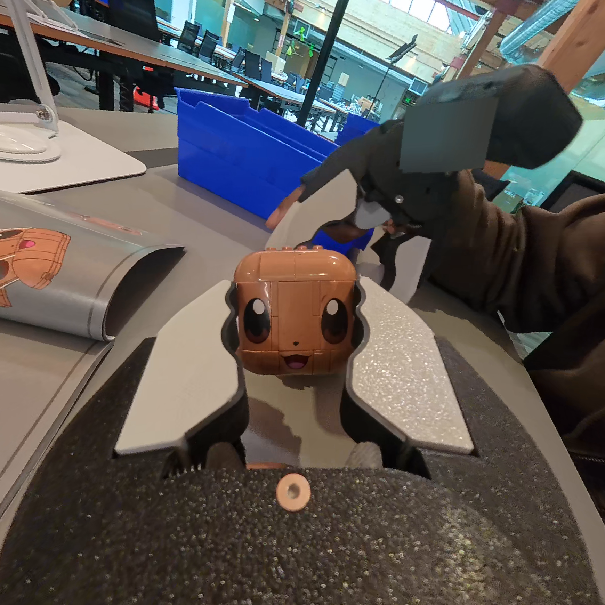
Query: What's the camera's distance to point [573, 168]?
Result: 347.8 cm.
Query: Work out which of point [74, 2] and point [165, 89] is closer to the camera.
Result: Point [165, 89].
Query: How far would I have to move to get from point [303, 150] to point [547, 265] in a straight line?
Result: 42.0 cm.
